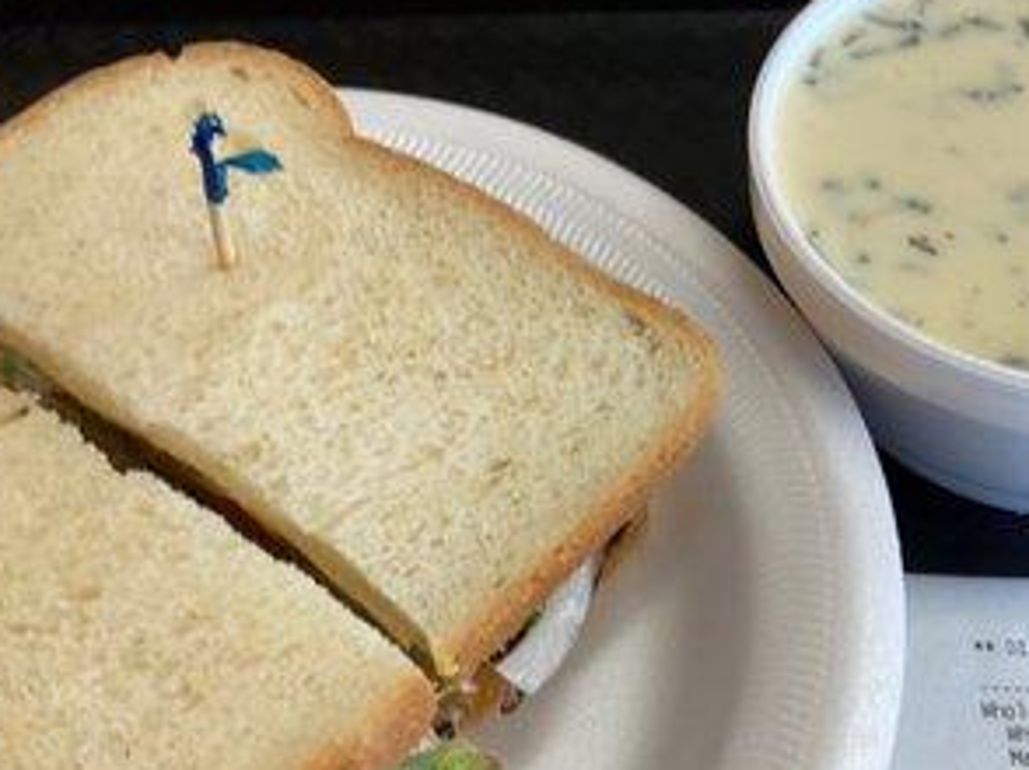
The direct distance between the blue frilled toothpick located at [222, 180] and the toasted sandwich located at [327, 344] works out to 0.032 m.
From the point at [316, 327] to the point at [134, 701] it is 0.076 m.
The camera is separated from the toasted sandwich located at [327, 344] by 0.415 m.
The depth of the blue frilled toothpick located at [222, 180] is 0.408 m.
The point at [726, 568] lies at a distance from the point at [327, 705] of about 0.074 m.
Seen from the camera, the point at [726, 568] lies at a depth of 0.412 m.
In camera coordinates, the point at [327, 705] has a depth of 0.377 m.
